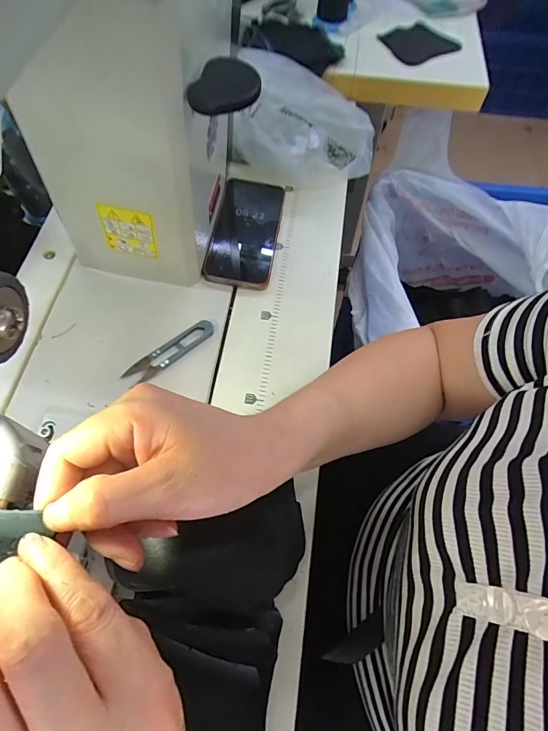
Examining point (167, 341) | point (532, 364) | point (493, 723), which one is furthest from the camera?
point (167, 341)

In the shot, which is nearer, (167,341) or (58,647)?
(58,647)

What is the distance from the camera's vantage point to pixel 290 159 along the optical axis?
0.484 metres

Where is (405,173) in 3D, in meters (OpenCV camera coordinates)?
(0.257, -0.375, 0.777)

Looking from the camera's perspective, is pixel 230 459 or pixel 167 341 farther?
pixel 167 341

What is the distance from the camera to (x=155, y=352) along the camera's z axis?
1.325ft

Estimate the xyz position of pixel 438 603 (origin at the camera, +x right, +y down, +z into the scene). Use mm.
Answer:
(89, 129, 216)

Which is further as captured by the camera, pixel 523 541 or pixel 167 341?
pixel 167 341

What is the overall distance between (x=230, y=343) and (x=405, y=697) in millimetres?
311

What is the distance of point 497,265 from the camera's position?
2.639 feet

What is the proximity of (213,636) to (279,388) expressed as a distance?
8.46 inches

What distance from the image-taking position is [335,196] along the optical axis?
1.740 ft

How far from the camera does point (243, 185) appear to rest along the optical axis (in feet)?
1.723

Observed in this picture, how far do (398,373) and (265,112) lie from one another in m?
0.344

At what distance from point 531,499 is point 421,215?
2.467 feet

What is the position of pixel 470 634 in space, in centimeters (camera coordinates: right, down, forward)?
(9.6, 13.2, 19.5)

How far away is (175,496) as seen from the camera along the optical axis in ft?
0.581

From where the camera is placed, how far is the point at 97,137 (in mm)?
293

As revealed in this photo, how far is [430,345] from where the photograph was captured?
1.073 feet

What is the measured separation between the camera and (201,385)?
0.402 metres

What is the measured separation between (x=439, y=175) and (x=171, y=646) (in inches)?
33.40

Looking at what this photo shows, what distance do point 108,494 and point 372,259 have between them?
599mm

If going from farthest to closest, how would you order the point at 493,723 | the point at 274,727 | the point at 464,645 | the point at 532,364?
the point at 274,727, the point at 532,364, the point at 464,645, the point at 493,723
